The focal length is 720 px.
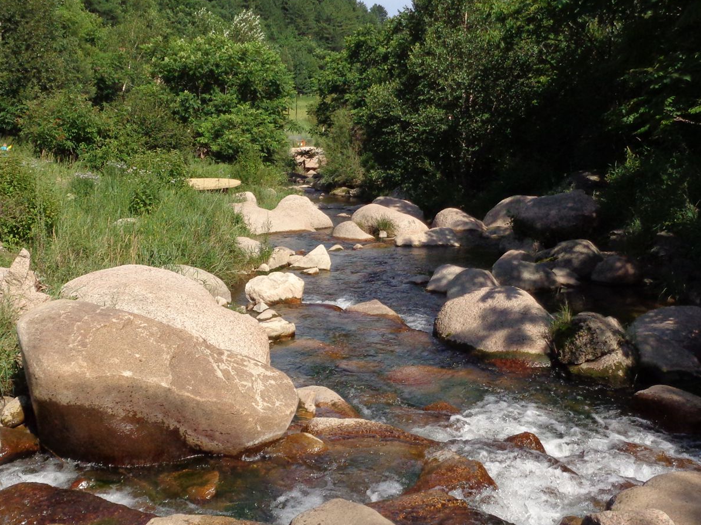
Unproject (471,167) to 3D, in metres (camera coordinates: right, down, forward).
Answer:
(4.31, -3.40, 26.32)

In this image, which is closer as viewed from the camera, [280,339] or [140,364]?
[140,364]

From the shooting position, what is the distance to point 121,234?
12334mm

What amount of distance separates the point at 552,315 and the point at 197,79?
2242 centimetres

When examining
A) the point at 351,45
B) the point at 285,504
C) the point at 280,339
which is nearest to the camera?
the point at 285,504

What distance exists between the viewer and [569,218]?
17636 millimetres

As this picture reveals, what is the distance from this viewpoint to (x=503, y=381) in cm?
946

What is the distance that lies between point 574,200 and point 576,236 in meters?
1.03

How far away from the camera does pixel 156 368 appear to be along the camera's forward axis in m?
6.55

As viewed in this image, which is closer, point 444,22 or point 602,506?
point 602,506

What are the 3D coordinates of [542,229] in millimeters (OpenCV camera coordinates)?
(4621, -779, 17779)

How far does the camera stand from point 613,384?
30.9ft

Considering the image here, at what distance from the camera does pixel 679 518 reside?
5.68m

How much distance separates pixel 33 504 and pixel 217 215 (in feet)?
35.0

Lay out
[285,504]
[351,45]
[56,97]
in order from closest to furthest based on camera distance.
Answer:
[285,504]
[56,97]
[351,45]

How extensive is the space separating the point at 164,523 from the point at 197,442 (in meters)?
1.23

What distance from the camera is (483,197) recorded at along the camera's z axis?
24585 millimetres

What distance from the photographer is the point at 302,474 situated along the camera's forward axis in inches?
259

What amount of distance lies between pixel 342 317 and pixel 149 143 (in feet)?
40.1

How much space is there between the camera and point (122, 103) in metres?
24.3

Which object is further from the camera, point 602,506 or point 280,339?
point 280,339

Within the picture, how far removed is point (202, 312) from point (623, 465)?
4662 mm

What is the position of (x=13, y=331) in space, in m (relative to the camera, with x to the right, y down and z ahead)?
(-3.66, 0.76, 7.60)
